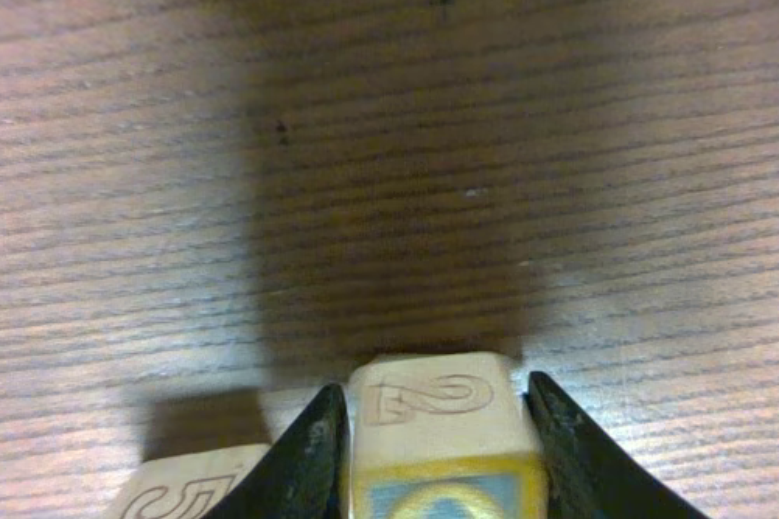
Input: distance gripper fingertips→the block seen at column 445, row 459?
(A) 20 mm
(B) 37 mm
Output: (A)
